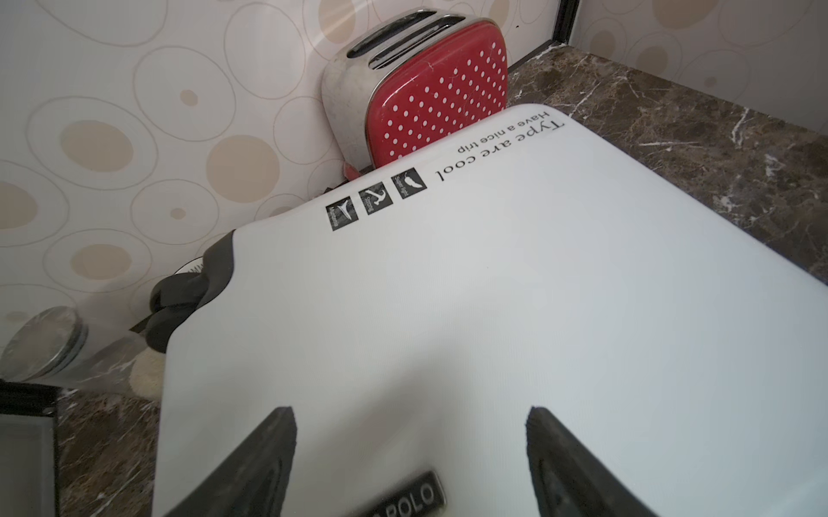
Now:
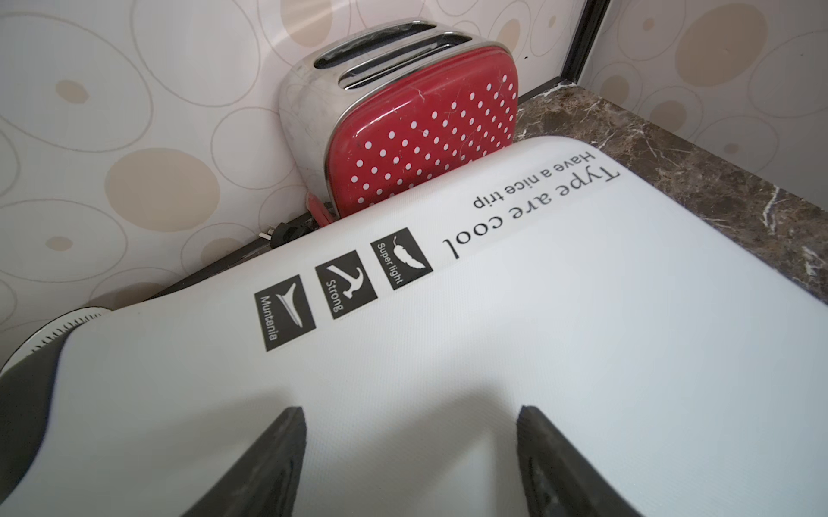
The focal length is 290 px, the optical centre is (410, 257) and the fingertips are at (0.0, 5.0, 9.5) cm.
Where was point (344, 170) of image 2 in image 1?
[379, 130]
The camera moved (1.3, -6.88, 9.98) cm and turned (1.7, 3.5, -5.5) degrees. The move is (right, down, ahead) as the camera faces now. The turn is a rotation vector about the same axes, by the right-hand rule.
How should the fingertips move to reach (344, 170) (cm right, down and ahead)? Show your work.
In image 1: (379, 130)
Lens distortion: small, but non-square pixels can throw off triangulation
Depth by eye ≈ 26.2 cm
Right of the camera ≈ -6.0 cm
Down from the camera ≈ -7.4 cm
From the fingertips = (right, down, depth) - fingertips = (-6.0, -7.4, 26.2) - (0.0, 5.0, 9.5) = (-6.0, -12.4, 16.7) cm
Would the fingertips close on that exact spot? no
